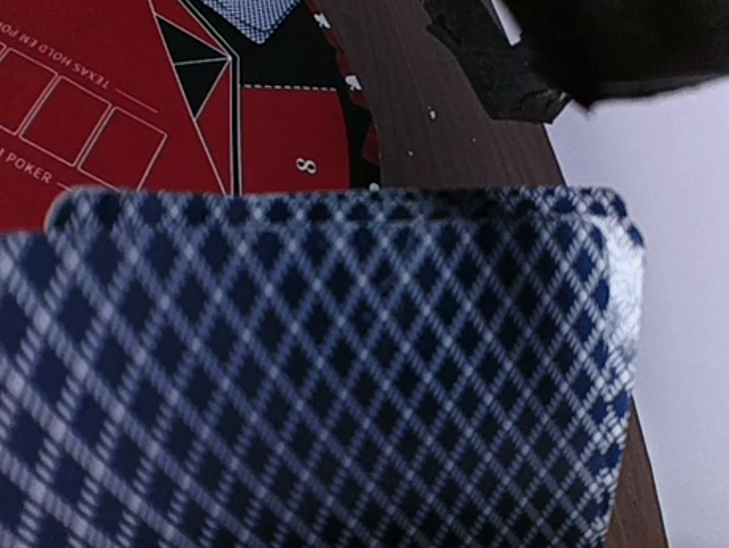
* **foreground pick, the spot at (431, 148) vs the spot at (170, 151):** spot at (170, 151)
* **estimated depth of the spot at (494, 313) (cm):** 5
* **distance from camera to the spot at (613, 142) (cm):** 49
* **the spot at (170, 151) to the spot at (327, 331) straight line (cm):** 27
